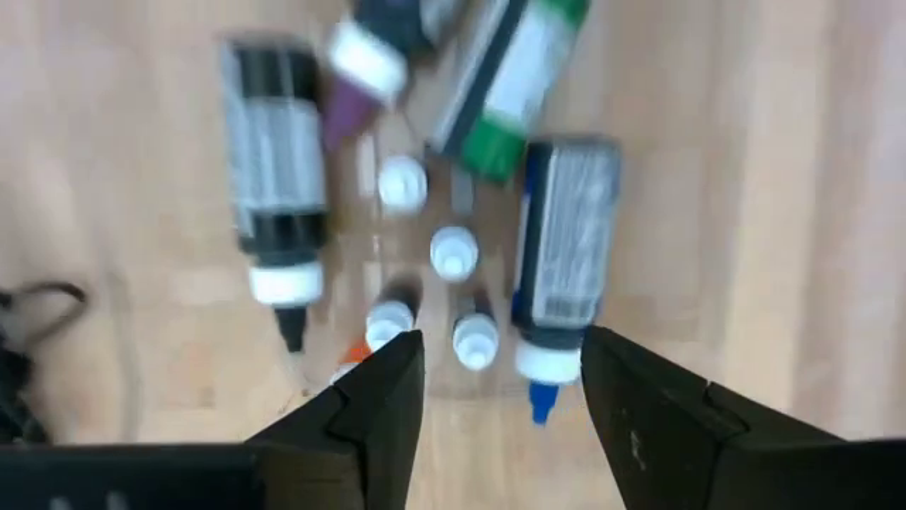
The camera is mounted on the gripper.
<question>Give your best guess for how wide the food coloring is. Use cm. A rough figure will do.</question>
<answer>around 2 cm</answer>
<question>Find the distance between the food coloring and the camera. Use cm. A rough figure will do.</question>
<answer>around 18 cm</answer>
